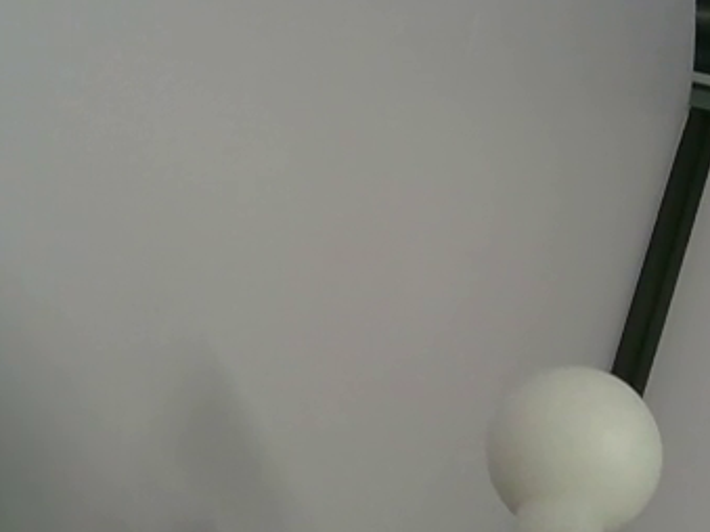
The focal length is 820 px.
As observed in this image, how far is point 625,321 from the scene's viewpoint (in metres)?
0.646

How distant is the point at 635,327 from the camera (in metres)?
0.648

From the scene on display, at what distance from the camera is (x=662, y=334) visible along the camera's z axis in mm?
666

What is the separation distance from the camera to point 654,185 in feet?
1.984

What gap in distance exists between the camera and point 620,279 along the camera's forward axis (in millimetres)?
575

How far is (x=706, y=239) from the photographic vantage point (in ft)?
2.194
